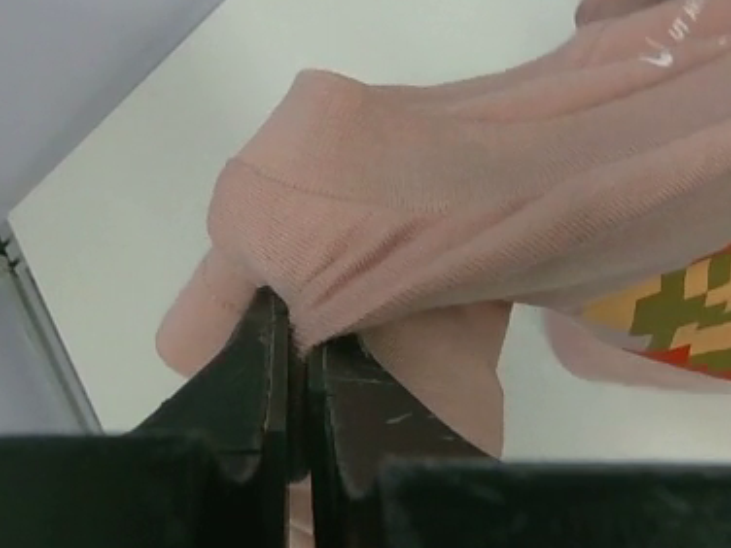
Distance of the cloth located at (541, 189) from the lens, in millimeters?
Approximately 135 millimeters.
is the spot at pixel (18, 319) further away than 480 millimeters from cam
Yes.
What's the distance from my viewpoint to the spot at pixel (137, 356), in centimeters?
Approximately 68.3 centimeters.
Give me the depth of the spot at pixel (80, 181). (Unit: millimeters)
Approximately 760 millimeters.
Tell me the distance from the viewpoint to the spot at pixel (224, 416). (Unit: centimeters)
Approximately 8.4 centimeters.
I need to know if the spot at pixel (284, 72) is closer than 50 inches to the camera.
Yes.
